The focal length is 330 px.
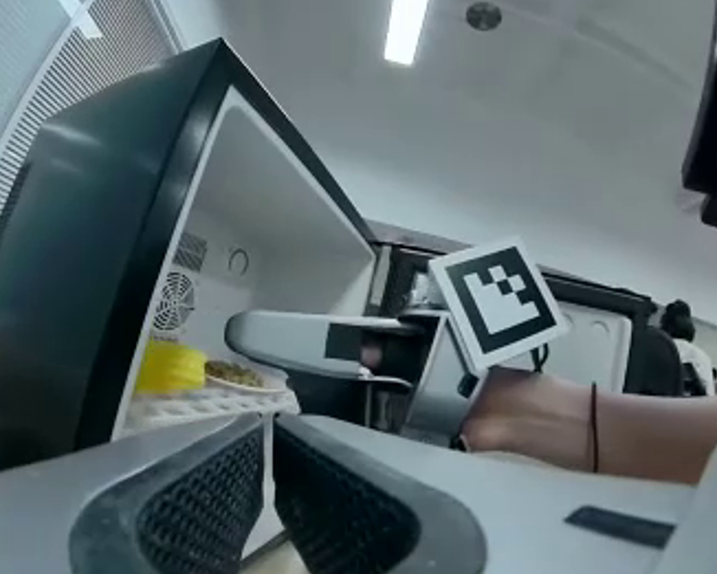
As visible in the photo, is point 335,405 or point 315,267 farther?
point 315,267

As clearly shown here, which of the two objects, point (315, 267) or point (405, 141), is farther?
point (405, 141)

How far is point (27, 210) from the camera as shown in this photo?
0.676 ft

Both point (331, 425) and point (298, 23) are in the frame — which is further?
point (298, 23)

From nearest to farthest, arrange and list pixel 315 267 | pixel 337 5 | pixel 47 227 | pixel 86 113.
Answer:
pixel 47 227, pixel 86 113, pixel 315 267, pixel 337 5

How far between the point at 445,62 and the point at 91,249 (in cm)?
334.5

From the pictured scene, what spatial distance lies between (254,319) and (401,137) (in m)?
3.27

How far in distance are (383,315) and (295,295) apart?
14.6cm

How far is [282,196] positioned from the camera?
0.33 meters

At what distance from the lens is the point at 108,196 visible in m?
0.15

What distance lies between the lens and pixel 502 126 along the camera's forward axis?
3165 mm

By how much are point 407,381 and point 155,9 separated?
195.8 centimetres

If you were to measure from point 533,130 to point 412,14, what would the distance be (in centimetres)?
217.5

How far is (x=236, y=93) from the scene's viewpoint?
7.13 inches

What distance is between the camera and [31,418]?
138 millimetres

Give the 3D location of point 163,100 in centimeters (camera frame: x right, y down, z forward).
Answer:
(-11.4, -11.5, 15.8)

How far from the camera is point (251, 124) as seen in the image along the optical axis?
20.7 cm

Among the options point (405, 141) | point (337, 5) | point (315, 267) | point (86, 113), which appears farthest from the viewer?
point (405, 141)

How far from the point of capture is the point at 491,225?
124.08 inches

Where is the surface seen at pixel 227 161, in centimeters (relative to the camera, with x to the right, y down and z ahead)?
(-11.2, -11.1, 26.2)

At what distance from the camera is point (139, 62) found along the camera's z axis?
1143 millimetres

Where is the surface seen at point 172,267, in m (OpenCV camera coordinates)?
(-0.237, -0.022, 0.382)

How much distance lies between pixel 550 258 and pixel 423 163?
1531 mm
